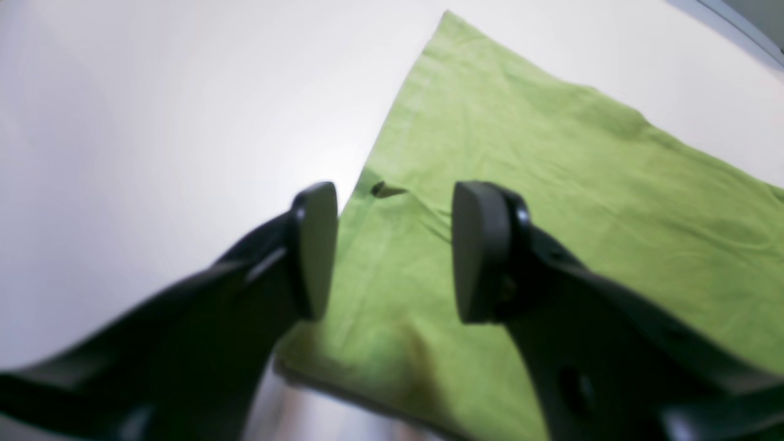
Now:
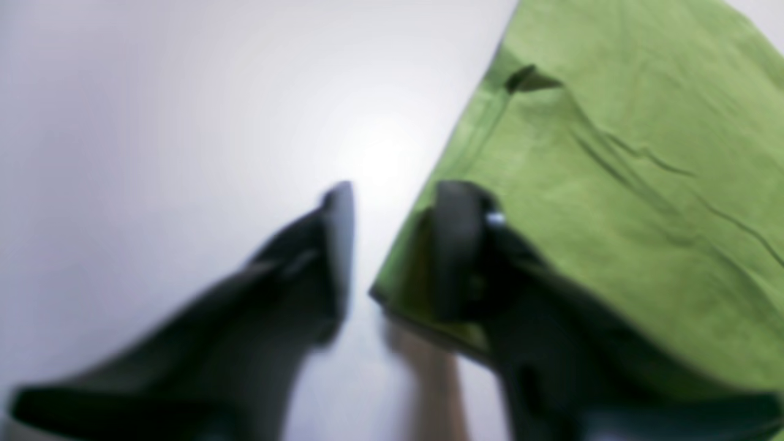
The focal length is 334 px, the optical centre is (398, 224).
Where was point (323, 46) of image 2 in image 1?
[226, 211]
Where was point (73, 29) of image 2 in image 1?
[38, 230]
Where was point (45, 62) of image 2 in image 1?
[18, 258]
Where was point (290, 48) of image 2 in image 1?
[201, 217]
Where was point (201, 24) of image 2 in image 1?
[134, 210]
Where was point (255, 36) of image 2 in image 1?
[175, 212]
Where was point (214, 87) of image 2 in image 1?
[145, 257]
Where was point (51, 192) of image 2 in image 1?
[25, 357]
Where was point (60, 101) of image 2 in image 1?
[31, 287]
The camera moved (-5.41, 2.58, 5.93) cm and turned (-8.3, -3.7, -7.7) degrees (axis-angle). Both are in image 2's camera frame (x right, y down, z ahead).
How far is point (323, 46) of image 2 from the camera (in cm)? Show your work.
In image 1: (226, 211)
Lens distortion: small
Without the rotation = (226, 211) rotated by (8.3, 3.7, 7.7) degrees = (256, 142)
Parallax in y = 142 − 46 = 96 px
Pixels from centre = 142 − 224 = -82 px
Depth = (focal length × move down − pixels from centre × move ahead) ÷ parallax = (334 × 2.58 − (-82) × 5.93) ÷ 96 = (861.72 − (-486.26)) ÷ 96 = 1347.98 ÷ 96 = 14.0 cm
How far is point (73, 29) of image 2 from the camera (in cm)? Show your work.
In image 1: (38, 230)
Lens distortion: too large to triangulate
Estimated depth ≈ 12.2 cm
